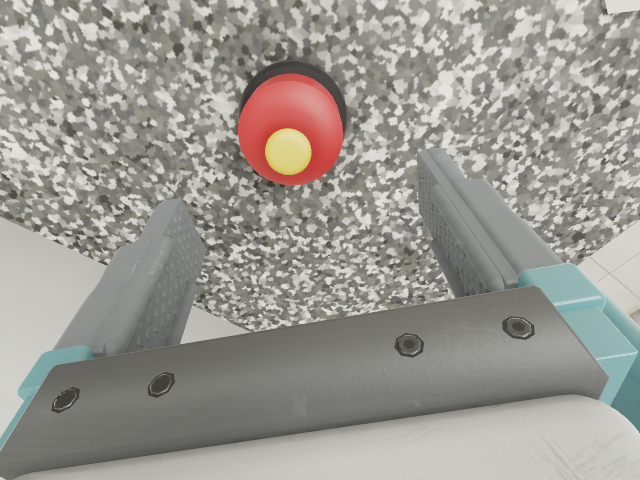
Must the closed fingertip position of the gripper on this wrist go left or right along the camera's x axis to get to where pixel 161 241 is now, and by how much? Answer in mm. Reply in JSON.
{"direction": "left", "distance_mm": 47}

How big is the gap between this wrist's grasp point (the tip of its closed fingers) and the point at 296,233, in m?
0.120

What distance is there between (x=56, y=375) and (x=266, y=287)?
230mm

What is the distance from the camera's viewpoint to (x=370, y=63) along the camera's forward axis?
0.689 feet

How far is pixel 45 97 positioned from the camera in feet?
0.712

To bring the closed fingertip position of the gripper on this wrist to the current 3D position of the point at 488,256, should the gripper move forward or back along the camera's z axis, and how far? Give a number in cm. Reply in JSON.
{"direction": "back", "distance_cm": 6.4}

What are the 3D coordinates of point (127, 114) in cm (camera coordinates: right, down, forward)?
(-11.8, -7.7, 22.3)

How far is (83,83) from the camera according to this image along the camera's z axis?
0.699 ft

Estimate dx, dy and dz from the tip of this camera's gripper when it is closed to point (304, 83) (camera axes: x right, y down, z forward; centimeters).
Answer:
(-0.1, -6.3, 2.8)

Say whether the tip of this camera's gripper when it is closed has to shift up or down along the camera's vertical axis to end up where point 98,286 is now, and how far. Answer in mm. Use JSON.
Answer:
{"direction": "down", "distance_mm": 29}

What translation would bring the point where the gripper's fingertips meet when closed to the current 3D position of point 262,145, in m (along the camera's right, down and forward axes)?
(-0.023, -0.035, 0.039)

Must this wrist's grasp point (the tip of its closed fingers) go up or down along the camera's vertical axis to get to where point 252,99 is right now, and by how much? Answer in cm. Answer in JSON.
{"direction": "up", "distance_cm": 5.6}

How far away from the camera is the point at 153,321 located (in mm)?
110

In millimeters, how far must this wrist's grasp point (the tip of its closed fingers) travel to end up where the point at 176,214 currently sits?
50

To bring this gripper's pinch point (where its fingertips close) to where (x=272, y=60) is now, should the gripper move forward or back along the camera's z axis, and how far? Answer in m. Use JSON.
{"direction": "forward", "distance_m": 0.056}

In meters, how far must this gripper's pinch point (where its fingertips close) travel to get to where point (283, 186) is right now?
0.102

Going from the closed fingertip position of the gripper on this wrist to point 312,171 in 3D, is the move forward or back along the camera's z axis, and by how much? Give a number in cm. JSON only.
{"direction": "forward", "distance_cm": 4.9}

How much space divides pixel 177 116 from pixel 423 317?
21.1 centimetres

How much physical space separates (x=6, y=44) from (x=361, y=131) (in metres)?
0.205

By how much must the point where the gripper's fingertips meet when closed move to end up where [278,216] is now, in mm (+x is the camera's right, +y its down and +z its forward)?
(-23, -2, 111)
